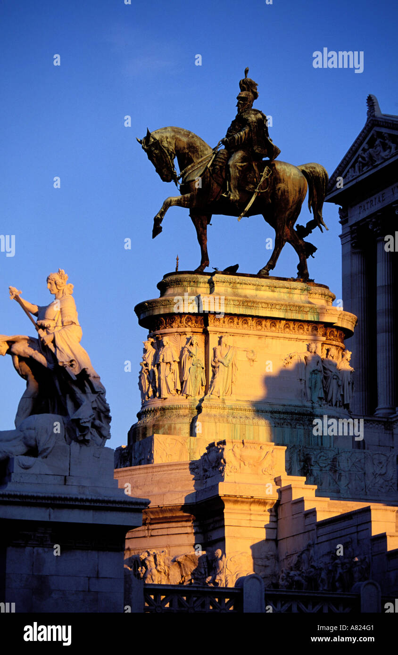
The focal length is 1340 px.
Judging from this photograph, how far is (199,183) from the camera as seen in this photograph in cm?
5100

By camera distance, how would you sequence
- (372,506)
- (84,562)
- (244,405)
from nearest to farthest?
(84,562)
(372,506)
(244,405)

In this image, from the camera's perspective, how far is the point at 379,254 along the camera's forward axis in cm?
7356

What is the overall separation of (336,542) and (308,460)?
9279 mm

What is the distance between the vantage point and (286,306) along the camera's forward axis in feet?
158

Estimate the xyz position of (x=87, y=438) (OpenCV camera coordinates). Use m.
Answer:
(-2.07, 2.06, 24.72)

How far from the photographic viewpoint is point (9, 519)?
23484 mm

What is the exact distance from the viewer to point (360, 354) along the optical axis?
74.6 metres

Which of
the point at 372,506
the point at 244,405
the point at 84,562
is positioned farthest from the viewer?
the point at 244,405

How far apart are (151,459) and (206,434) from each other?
229cm

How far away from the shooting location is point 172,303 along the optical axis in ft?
156

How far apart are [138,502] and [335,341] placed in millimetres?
26517

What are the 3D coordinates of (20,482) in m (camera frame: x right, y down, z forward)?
(-3.21, 2.78, 23.94)

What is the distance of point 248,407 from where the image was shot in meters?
46.5

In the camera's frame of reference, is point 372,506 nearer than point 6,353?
No

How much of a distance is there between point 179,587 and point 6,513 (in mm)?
4142

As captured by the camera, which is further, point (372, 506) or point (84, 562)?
point (372, 506)

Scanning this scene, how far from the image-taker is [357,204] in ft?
249

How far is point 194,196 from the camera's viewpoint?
51.0 metres

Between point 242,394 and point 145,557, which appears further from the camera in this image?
point 242,394

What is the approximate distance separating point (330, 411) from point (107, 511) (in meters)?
24.6

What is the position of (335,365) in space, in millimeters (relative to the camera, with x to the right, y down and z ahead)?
(5047, 1398, 49219)

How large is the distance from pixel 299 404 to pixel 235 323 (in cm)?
367
